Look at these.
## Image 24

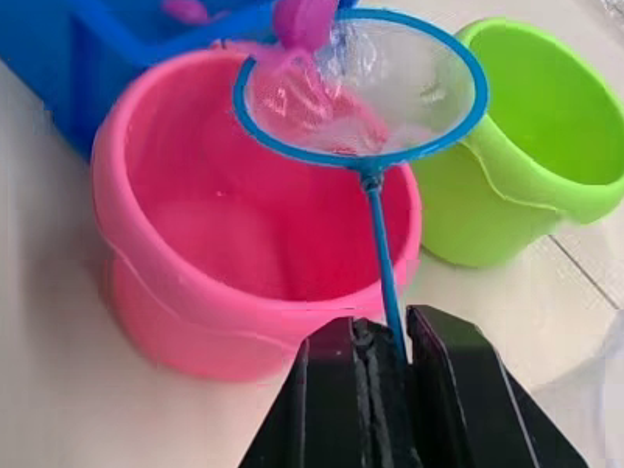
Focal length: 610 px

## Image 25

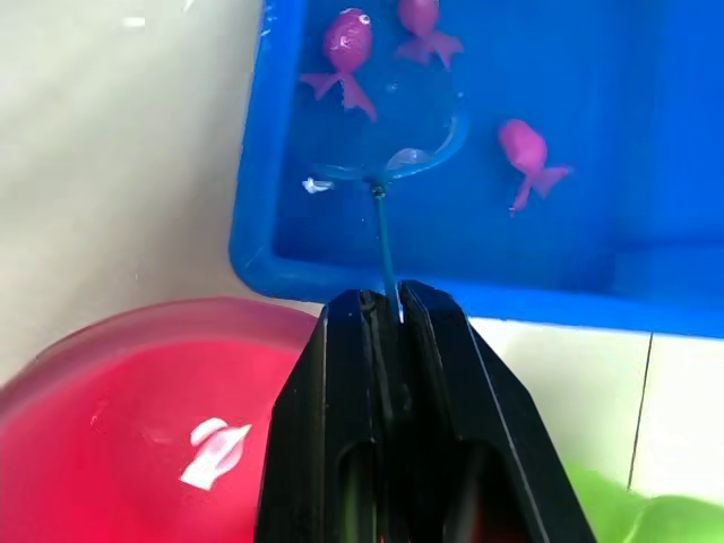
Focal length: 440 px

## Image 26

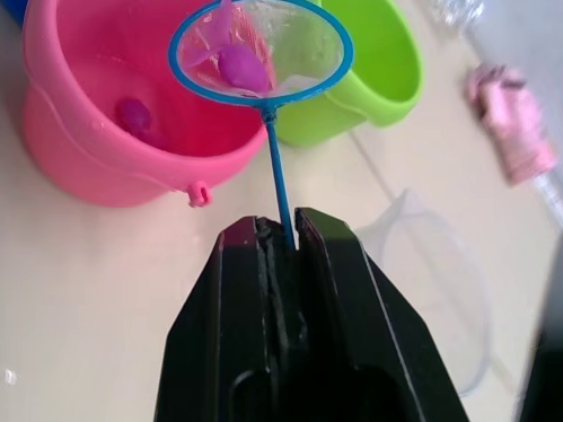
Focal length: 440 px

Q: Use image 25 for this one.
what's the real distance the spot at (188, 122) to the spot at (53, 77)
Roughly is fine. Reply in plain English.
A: Measured in 3D, the distance from the spot at (188, 122) to the spot at (53, 77) is 6 centimeters.
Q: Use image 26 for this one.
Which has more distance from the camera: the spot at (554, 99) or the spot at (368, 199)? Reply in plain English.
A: Ranking the spot at (368, 199) and the spot at (554, 99) by depth, the farther comes out as the spot at (554, 99).
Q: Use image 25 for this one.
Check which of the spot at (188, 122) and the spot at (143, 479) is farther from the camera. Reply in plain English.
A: Seen from the camera, of the spot at (188, 122) and the spot at (143, 479) the further one is the spot at (188, 122).
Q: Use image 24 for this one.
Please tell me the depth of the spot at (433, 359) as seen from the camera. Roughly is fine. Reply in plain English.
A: The estimated depth of the spot at (433, 359) from the camera is 7 centimeters.
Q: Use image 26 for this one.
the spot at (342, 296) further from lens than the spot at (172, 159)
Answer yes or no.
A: no
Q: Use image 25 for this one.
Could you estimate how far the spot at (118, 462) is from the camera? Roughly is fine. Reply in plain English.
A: Seen from the camera, the spot at (118, 462) lies at a depth of 16 centimeters.
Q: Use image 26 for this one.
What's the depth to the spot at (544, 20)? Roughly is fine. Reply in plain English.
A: The camera sees the spot at (544, 20) at a depth of 65 centimeters.
